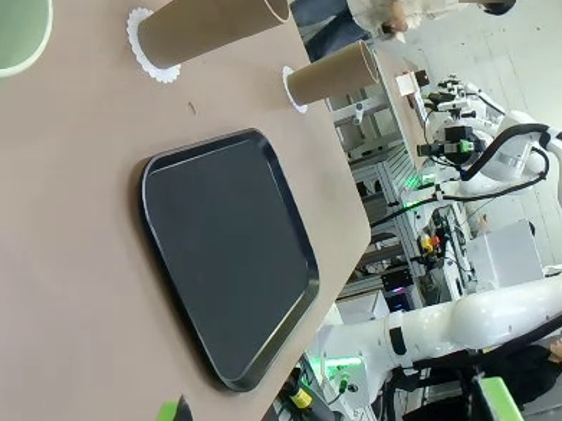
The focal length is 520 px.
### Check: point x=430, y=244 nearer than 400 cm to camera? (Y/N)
Y

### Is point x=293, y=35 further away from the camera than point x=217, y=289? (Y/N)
Y

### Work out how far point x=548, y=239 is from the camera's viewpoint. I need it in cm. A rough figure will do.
~443 cm

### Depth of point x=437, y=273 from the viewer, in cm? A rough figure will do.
~252 cm

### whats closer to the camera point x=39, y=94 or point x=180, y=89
point x=39, y=94

